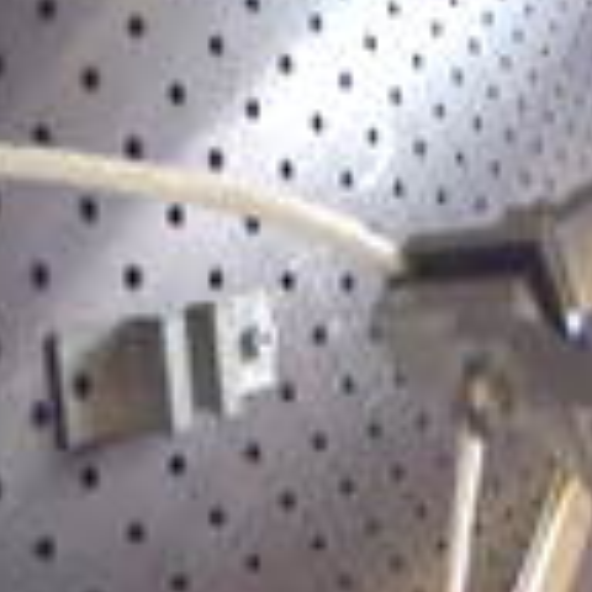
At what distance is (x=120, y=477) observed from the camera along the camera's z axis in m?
0.221

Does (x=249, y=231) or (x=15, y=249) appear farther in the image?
(x=249, y=231)

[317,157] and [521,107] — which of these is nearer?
[317,157]

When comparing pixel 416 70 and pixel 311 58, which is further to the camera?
pixel 416 70

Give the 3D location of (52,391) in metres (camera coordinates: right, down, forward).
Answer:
(-0.081, 0.024, 0.206)

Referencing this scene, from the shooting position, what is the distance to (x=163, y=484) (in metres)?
0.232

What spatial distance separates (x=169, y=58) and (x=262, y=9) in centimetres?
4.9

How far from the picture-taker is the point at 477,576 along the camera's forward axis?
14.10 inches

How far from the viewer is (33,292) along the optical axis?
0.202m

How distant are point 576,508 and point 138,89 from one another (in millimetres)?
383

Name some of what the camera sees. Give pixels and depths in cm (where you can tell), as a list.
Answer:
- black perforated table [58, 40]: 20.6 cm
- cable [151, 181]
- fixture [169, 385]: 20.3 cm

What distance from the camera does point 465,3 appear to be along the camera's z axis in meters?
0.352

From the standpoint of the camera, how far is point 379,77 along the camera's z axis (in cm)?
30.5

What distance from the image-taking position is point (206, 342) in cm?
22.0

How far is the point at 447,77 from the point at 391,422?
14.3 cm

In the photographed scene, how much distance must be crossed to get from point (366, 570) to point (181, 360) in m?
0.143

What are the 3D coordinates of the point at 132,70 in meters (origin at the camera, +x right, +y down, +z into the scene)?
(-0.059, -0.062, 0.225)

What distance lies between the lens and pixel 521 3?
1.290ft
